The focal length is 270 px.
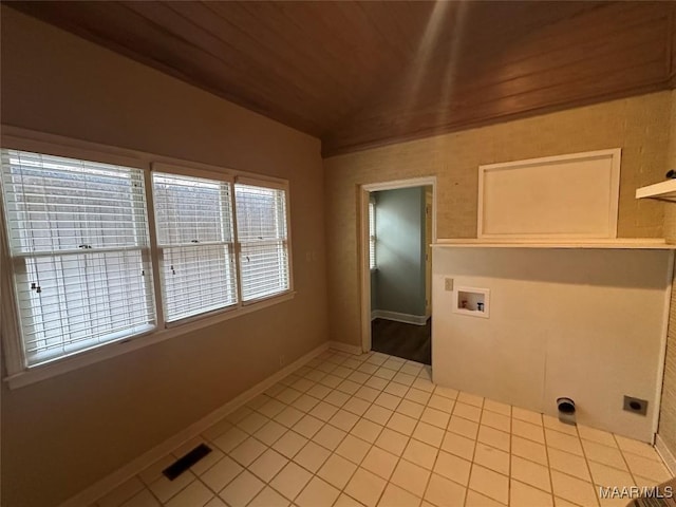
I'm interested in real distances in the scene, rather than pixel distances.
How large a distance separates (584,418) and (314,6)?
3.76m

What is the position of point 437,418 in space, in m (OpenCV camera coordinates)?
(0.87, 1.44, 2.33)

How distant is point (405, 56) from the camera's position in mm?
2484

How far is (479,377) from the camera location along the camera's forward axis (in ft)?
8.60

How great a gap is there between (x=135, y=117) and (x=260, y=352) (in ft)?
7.40

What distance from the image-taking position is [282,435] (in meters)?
2.18

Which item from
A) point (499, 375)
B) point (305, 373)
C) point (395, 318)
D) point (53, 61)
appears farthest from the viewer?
point (395, 318)

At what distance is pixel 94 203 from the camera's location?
5.52 ft

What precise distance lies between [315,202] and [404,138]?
1.30 m

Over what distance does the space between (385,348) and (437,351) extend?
1.06m

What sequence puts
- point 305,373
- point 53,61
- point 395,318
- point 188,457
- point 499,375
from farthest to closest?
point 395,318 > point 305,373 > point 499,375 > point 188,457 > point 53,61

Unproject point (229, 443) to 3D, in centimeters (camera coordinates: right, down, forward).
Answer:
(-86, 151, 213)

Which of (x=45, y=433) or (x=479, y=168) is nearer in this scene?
(x=45, y=433)

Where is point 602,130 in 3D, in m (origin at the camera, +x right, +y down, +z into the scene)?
(2.05, -0.95, 2.08)

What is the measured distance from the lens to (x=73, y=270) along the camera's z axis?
1.60m

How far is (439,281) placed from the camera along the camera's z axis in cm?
276

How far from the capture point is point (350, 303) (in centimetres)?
358

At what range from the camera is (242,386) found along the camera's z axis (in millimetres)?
2613

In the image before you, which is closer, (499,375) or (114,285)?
(114,285)

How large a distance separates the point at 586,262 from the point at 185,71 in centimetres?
346

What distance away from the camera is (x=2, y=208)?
1.37m

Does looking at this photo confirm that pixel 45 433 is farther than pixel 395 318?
No

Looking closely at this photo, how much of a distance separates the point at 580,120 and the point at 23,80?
12.0 feet
